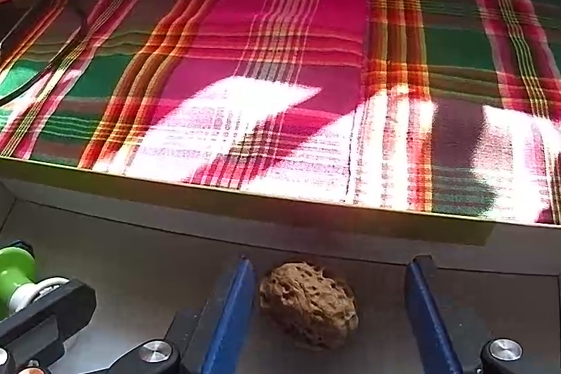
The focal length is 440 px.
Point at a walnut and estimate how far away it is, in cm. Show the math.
Position in the image: (302, 298)
Endpoints: (272, 271), (347, 335)
Span in pixels = √((347 − 272)² + (335 − 271)²) = 99 px
Physical span ≈ 2.8 cm
Distance from the camera = focal length × physical span ÷ span in pixels = 440 × 2.8 ÷ 99 = 12.4 cm
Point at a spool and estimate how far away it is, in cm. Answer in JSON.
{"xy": [4, 285], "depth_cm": 11.6}
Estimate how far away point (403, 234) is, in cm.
12.8
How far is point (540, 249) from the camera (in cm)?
12.3
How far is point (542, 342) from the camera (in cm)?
12.5
